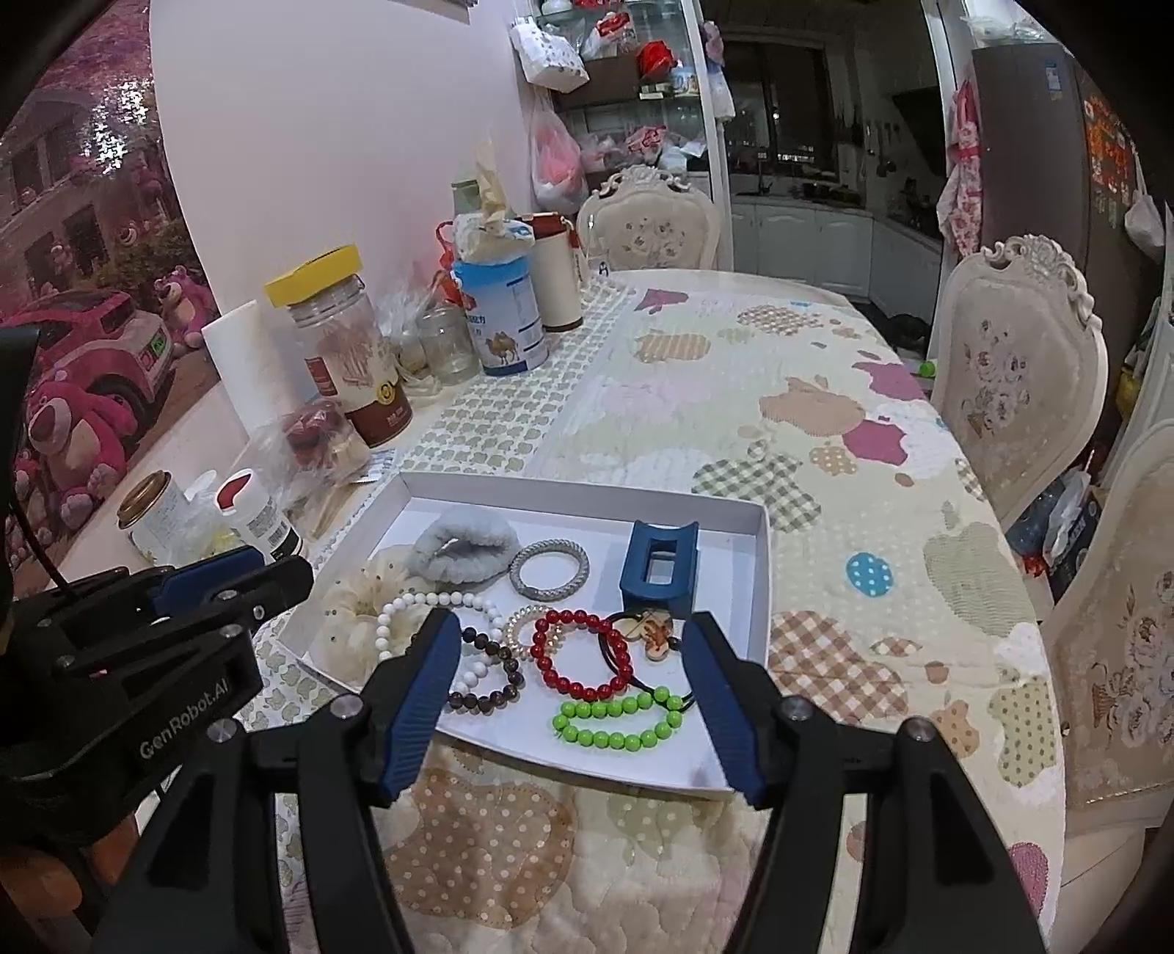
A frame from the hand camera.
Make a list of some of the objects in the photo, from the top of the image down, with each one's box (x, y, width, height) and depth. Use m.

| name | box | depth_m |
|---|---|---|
| white carved chair | [577, 165, 144, 106] | 1.261 |
| plastic jar yellow lid | [264, 244, 98, 63] | 0.380 |
| blue milk powder can | [453, 255, 95, 121] | 0.568 |
| white shallow box | [281, 472, 490, 322] | 0.308 |
| gray fluffy scrunchie | [406, 506, 114, 78] | 0.340 |
| blue plastic holder | [620, 521, 79, 98] | 0.313 |
| white bead bracelet | [375, 591, 131, 71] | 0.305 |
| red bead bracelet | [529, 609, 103, 93] | 0.293 |
| dark brown bead bracelet | [448, 627, 77, 88] | 0.263 |
| green bead bracelet | [551, 686, 132, 66] | 0.244 |

